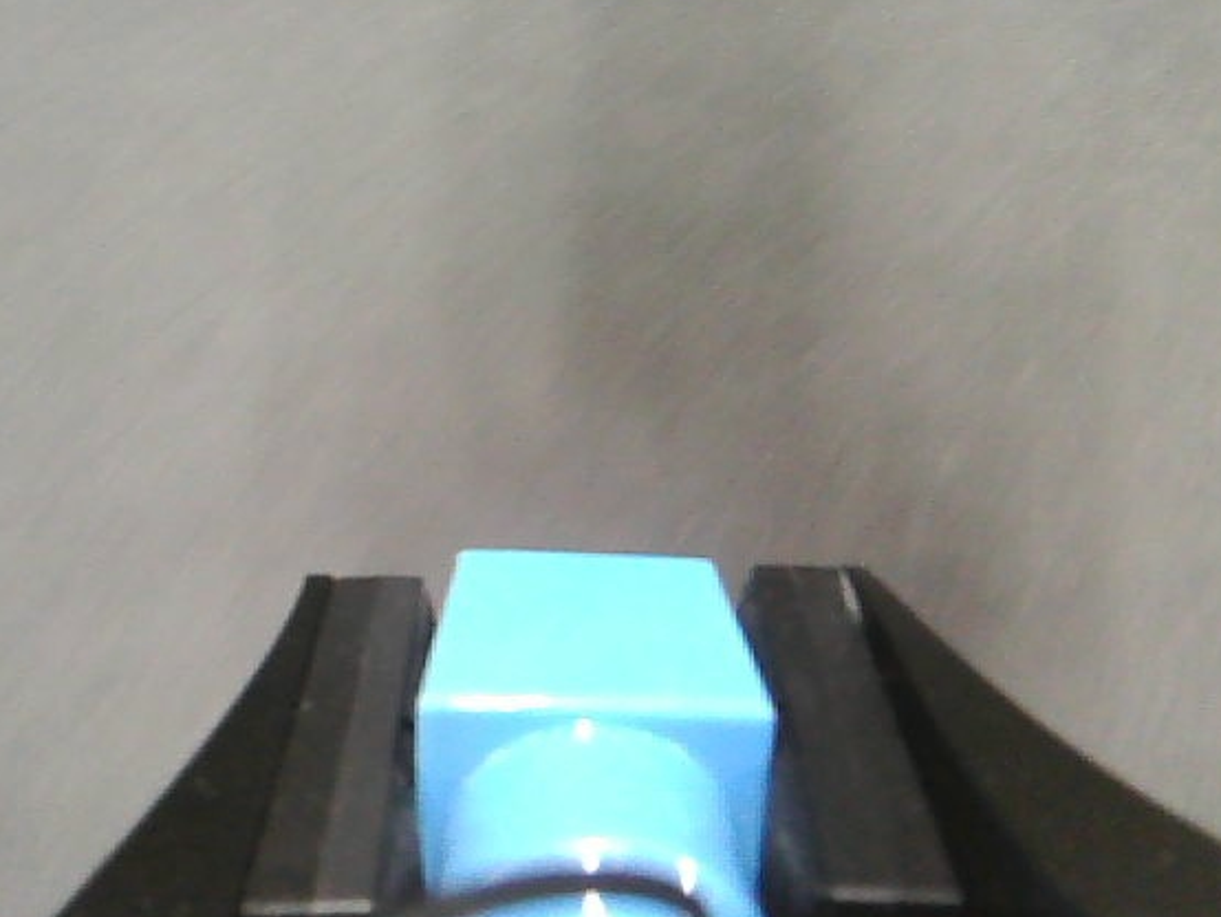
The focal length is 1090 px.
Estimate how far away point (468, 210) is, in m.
0.237
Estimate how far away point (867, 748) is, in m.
0.086
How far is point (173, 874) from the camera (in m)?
0.072
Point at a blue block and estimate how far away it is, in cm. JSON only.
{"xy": [593, 708], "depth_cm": 8.6}
